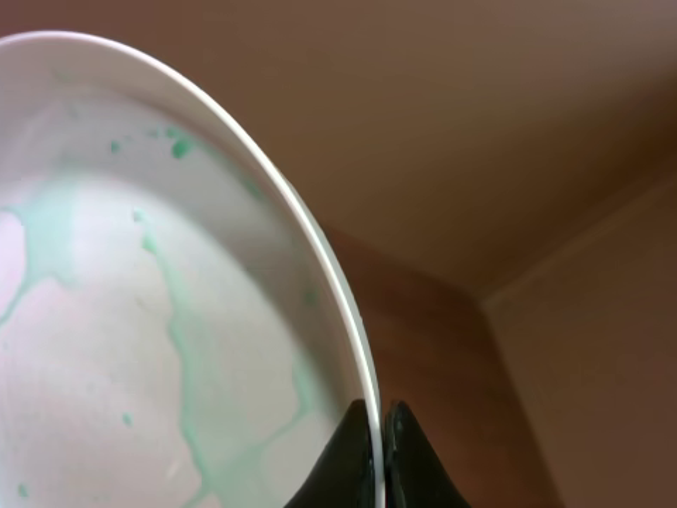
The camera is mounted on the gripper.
Operator: What's the 3D distance the surface at (449, 137) to the surface at (567, 407)? Roughly is fine. Answer in a sentence.
Robot: Measured point to point, the surface at (449, 137) and the surface at (567, 407) are 462 millimetres apart.
Operator: Do you think the surface at (478, 223) or the surface at (443, 106) is closer to the camera? Answer in a sentence.
Robot: Of the surface at (478, 223) and the surface at (443, 106), the shallower in depth is the surface at (443, 106).
Operator: Is the surface at (449, 137) nearer to the camera than the surface at (643, 198), or the other way round? Answer in a sentence.
Robot: Of the surface at (643, 198) and the surface at (449, 137), the camera is closer to the surface at (449, 137).
Operator: What depth would a depth sensor at the camera report for the surface at (625, 178)? Roughly is fine. Answer in a sentence.
Robot: Along the camera's viewing axis, the surface at (625, 178) is 725 millimetres out.
Operator: Tell me how far it is between the surface at (602, 367) and the surface at (643, 198). Roughly is fine. Answer in a sentence.
Robot: The surface at (643, 198) lies at a distance from the surface at (602, 367) of about 289 millimetres.
Operator: how far the surface at (443, 106) from the surface at (625, 178)
Roughly is fine. Answer in a sentence.
Robot: The surface at (443, 106) and the surface at (625, 178) are 384 millimetres apart.
Operator: Camera-to-surface at (567, 407) range? Roughly is fine. Answer in a sentence.
Robot: The surface at (567, 407) sits 695 millimetres from the camera.
Operator: does the surface at (602, 367) sit further than 300 millimetres away from the lens
Robot: yep
